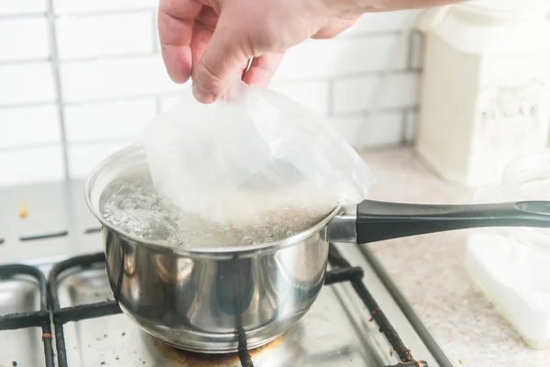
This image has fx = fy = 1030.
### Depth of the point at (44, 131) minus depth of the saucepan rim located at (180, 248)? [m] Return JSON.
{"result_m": 0.280}

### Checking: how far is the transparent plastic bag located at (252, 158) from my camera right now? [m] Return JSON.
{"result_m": 0.689}

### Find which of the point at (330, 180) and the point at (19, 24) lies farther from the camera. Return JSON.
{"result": "point at (19, 24)"}

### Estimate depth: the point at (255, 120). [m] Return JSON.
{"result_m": 0.695}

